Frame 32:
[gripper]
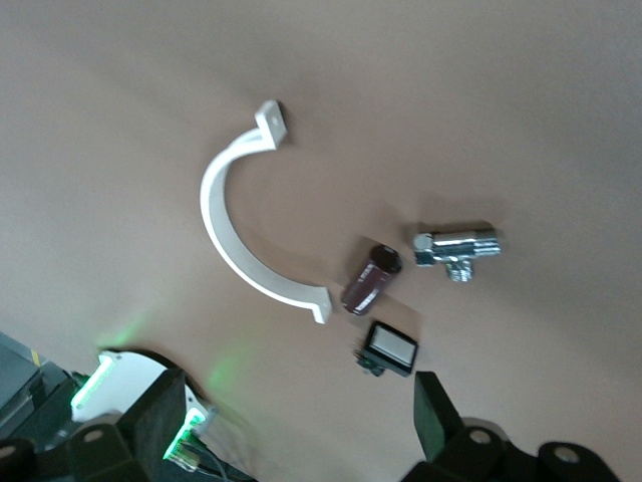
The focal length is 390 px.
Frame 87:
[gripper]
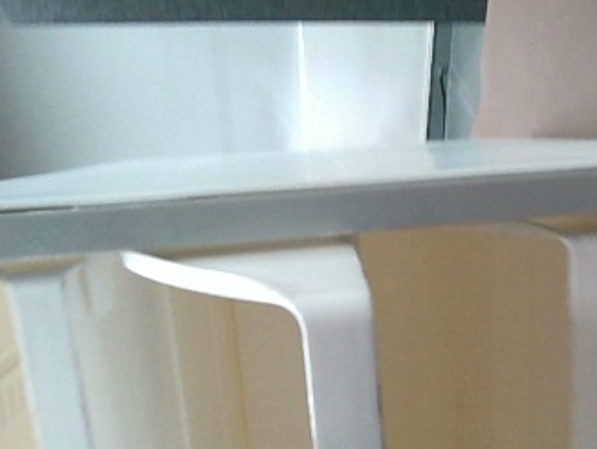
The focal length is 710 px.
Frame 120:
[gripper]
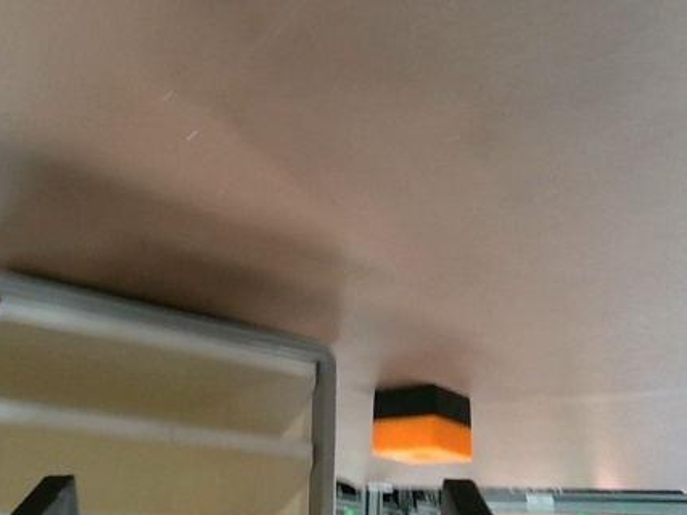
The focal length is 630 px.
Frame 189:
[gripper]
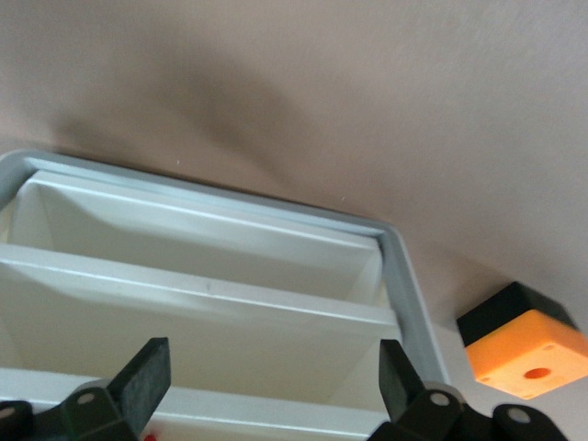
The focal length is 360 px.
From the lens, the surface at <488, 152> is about 10 inches away.
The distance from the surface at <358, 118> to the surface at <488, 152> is 4 inches.
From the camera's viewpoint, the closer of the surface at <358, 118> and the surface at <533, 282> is the surface at <358, 118>.
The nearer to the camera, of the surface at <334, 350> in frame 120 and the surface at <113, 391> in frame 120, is the surface at <113, 391> in frame 120.
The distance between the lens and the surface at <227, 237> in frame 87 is 6 inches.
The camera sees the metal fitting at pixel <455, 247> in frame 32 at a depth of 11 inches.
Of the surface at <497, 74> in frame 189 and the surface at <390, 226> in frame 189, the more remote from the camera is the surface at <390, 226> in frame 189.
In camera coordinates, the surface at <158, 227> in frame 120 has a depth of 14 inches.
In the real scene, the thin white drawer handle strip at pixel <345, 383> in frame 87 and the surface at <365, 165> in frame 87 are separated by 4 inches, point to point.
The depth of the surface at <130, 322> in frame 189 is 9 inches.
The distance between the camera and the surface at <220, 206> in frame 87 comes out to 6 inches.
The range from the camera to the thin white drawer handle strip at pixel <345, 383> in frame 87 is 5 inches.
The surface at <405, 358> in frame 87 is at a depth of 11 inches.
